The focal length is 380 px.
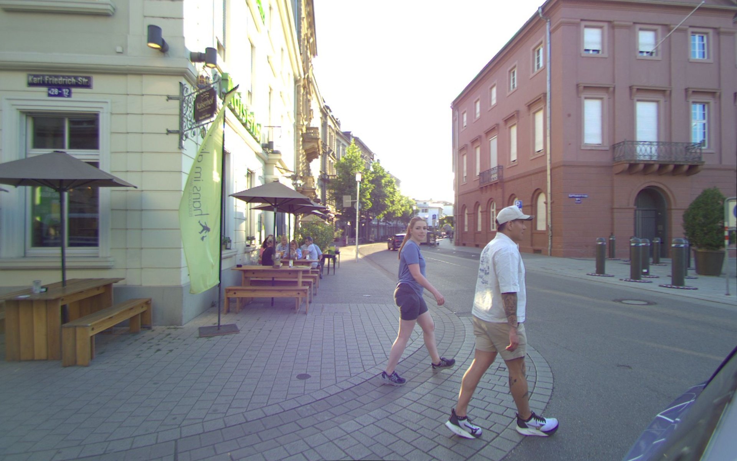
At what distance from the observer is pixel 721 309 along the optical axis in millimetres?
6914

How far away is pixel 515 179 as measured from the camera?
26.7 meters

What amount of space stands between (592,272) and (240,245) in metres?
11.5

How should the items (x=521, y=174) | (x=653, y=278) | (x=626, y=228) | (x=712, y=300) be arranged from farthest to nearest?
1. (x=521, y=174)
2. (x=626, y=228)
3. (x=653, y=278)
4. (x=712, y=300)

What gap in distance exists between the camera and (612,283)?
10.4 m

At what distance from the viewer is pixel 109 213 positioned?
605cm

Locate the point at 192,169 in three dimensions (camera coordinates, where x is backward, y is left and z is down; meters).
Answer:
(-5.06, 2.27, -0.72)

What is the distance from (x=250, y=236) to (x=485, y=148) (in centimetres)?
2494

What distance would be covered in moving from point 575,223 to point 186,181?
70.3ft

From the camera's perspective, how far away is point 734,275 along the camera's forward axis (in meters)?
13.3

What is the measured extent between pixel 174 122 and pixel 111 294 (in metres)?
2.70

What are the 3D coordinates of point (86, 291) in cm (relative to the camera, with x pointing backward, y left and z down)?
(-512, 372, 84)

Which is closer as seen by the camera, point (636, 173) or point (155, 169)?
point (155, 169)

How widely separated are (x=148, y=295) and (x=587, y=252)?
21845 millimetres

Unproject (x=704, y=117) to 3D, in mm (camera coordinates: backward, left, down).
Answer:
(-22145, -19830, -6067)

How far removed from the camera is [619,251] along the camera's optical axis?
21.1 meters

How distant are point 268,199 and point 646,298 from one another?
8.45m

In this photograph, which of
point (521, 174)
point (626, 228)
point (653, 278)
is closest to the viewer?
point (653, 278)

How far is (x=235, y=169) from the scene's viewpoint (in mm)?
9570

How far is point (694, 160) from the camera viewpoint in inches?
816

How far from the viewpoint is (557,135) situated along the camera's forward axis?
21.7 m

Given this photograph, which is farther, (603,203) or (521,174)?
(521,174)

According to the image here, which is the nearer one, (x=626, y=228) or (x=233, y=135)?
(x=233, y=135)
